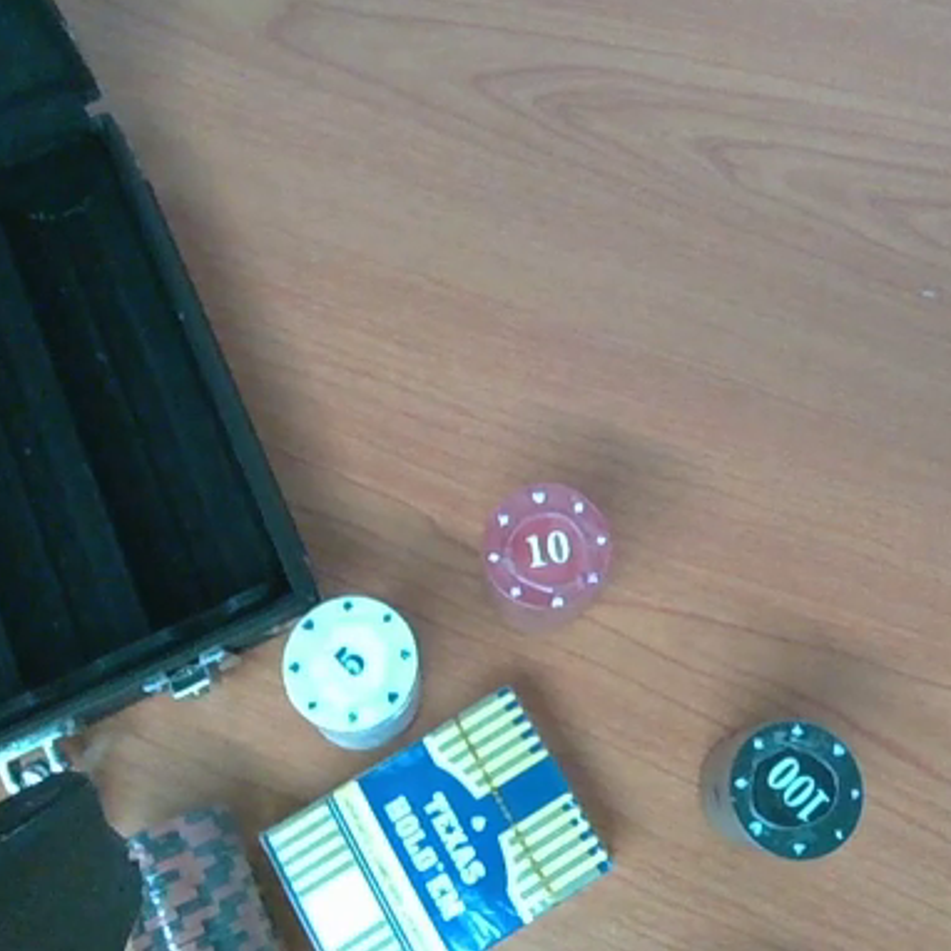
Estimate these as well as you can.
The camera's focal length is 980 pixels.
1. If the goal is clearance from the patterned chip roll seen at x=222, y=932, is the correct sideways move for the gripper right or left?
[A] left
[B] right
B
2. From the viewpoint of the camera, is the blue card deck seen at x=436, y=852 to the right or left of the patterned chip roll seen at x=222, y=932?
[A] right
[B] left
A
